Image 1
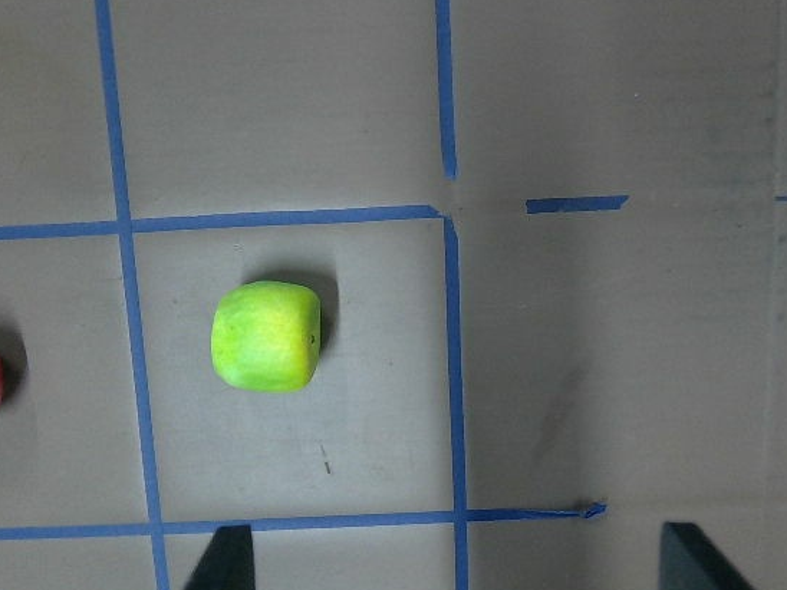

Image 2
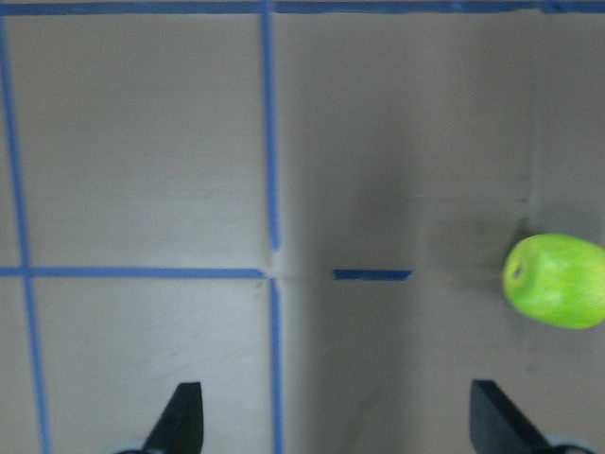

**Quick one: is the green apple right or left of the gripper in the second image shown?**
right

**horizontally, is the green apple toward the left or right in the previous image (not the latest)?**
left

